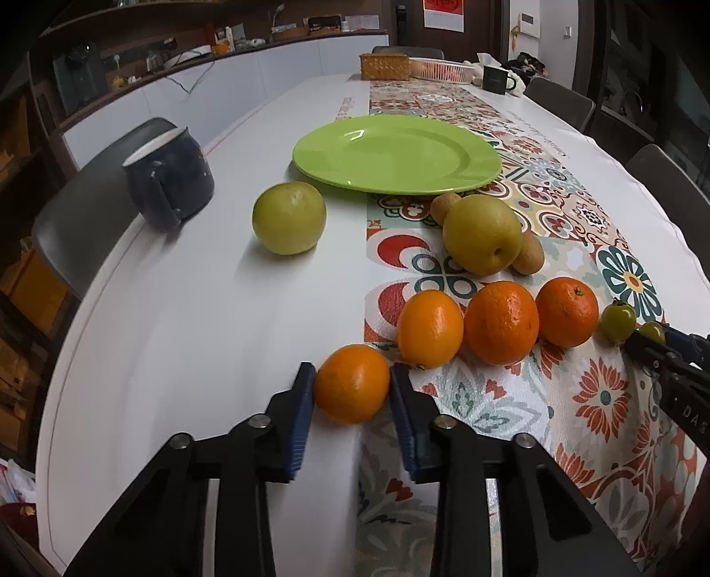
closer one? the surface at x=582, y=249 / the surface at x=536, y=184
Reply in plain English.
The surface at x=582, y=249.
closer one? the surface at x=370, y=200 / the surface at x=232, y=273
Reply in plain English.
The surface at x=232, y=273.
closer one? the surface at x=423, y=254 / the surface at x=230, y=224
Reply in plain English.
The surface at x=423, y=254.
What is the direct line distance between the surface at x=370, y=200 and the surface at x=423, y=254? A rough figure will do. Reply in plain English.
They're about 0.07 m apart.
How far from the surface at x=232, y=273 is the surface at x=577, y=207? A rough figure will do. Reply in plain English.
I get 0.34 m.
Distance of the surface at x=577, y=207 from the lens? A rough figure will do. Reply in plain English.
It's roughly 0.21 m from the lens.
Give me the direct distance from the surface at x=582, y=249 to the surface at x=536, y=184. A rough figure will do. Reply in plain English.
Roughly 0.11 m.
